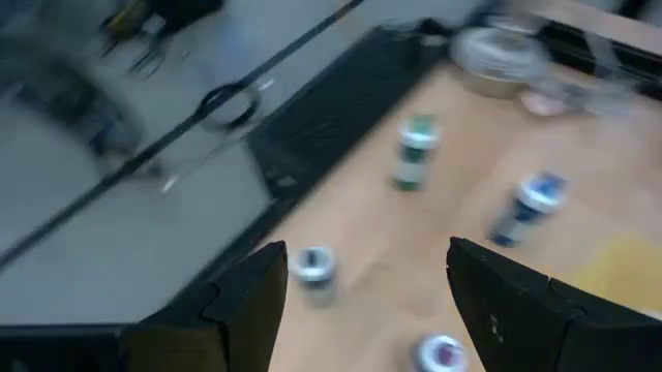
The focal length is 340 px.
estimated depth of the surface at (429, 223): 0.379 m.
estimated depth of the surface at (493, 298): 0.079 m.
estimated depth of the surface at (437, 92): 0.485 m.
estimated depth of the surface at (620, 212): 0.374 m.
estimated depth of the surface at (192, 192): 1.204 m.
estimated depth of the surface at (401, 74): 0.490 m.
